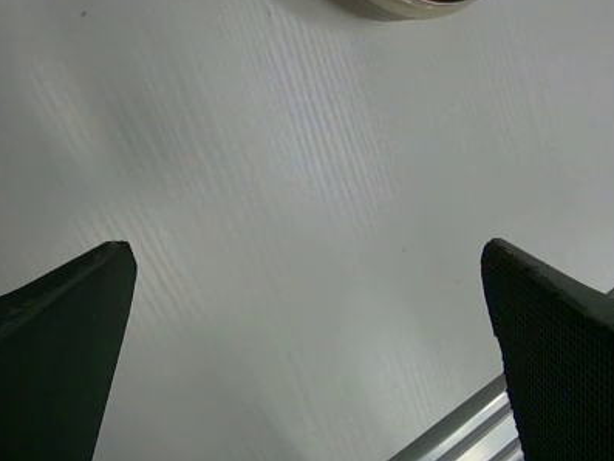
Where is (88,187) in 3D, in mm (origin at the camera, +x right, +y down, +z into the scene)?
(-97, -19, 267)

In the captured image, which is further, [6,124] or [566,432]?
[6,124]

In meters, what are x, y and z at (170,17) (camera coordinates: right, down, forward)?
(-0.062, -0.096, 0.266)

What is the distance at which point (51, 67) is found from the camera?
9.81 inches

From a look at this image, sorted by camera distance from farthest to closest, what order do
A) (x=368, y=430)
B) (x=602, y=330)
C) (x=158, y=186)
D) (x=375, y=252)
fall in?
(x=368, y=430) > (x=375, y=252) > (x=158, y=186) > (x=602, y=330)

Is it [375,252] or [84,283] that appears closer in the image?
[84,283]

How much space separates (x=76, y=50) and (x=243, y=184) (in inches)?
3.90

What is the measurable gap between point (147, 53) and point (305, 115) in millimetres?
85

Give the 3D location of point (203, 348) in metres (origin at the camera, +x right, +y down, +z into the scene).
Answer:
(-0.052, 0.059, 0.309)

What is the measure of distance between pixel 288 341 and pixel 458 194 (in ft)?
0.436

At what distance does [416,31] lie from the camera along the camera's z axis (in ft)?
1.067

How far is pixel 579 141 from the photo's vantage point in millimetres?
399

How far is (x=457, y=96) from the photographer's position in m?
0.347

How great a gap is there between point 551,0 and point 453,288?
0.188 metres

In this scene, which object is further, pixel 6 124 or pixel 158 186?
pixel 158 186

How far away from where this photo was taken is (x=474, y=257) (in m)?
0.378

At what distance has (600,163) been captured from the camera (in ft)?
1.354

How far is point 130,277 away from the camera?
0.151 metres

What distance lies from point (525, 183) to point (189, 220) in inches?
8.59

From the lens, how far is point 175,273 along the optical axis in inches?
11.57

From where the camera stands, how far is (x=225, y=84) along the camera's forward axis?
0.284m

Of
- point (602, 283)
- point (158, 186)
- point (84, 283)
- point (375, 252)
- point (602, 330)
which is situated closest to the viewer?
point (602, 330)

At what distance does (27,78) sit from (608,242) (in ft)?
1.272
